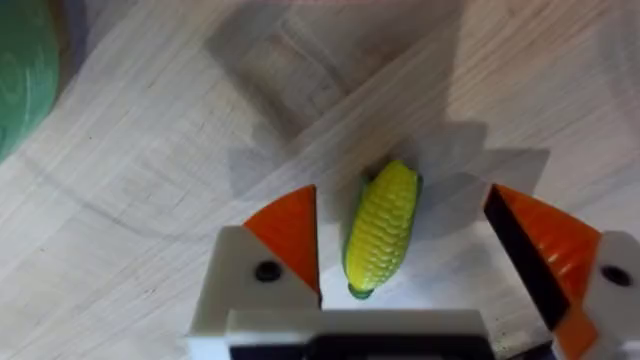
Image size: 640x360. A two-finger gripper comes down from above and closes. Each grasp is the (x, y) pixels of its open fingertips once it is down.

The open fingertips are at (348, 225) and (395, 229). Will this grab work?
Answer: No

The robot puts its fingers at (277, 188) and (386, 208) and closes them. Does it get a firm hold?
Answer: No

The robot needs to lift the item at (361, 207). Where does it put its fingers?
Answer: [[328, 218], [418, 230]]

